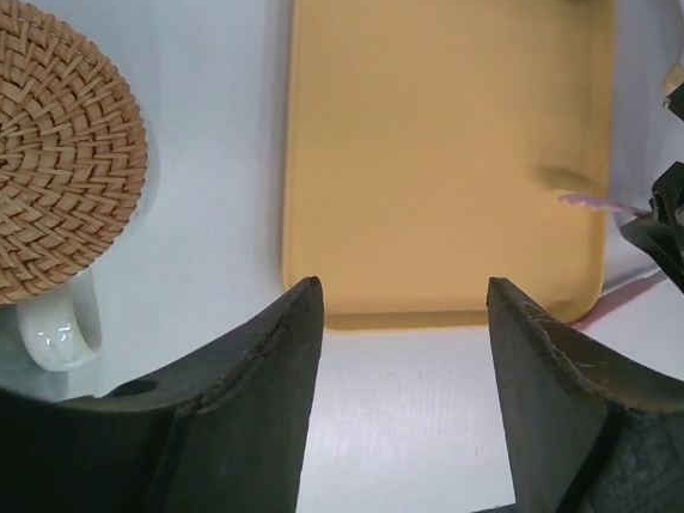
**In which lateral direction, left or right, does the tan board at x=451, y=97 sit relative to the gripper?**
right

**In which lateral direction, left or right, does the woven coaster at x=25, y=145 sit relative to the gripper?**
left

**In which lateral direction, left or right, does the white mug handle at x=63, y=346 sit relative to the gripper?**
left

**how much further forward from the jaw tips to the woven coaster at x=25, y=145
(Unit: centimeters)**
approximately 4.1 cm

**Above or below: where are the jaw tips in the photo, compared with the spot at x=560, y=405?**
above

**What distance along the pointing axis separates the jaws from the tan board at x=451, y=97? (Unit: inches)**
approximately 7.3 in

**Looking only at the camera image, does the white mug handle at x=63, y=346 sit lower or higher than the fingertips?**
lower

